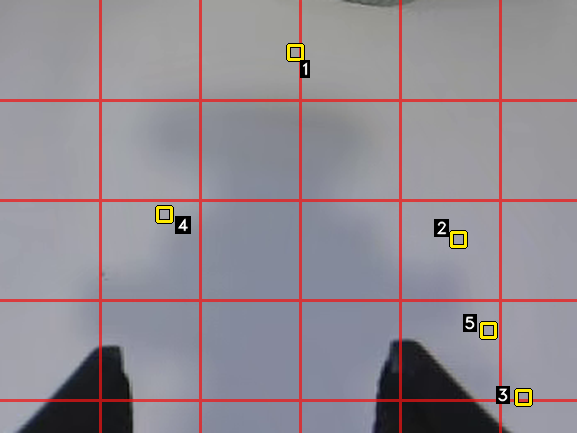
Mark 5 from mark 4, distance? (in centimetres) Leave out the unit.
16.0
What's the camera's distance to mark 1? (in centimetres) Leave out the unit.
41.7
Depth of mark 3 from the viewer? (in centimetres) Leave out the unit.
37.2
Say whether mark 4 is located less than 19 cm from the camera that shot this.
Nope
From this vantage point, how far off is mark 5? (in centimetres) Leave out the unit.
38.0
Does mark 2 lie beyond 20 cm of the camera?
Yep
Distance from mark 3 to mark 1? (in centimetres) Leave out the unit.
19.9
